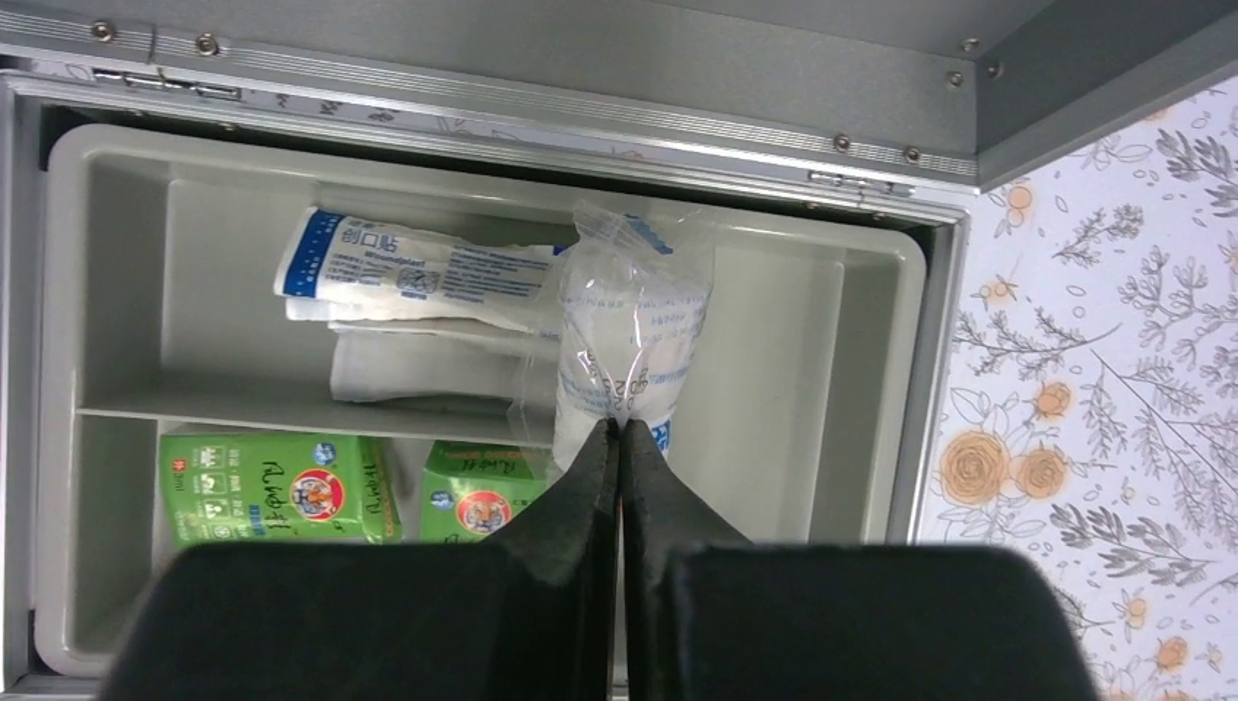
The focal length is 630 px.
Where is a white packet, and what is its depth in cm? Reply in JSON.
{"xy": [393, 270], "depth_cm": 18.2}
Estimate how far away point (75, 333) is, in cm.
15.8
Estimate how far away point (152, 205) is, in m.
0.180
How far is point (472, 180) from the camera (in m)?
0.168
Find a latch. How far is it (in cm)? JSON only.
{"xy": [126, 79], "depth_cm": 14.7}
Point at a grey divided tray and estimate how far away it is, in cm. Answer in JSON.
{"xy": [174, 346], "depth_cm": 19.2}
